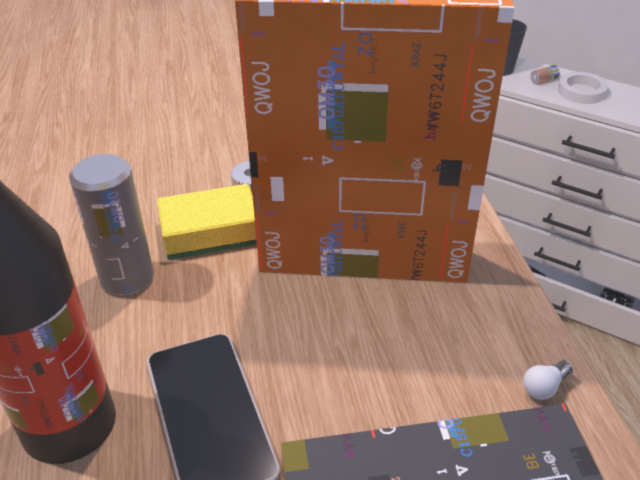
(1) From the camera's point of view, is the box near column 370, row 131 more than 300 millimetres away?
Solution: yes
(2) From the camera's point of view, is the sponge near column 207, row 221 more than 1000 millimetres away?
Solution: no
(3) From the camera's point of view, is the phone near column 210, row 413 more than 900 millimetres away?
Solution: no
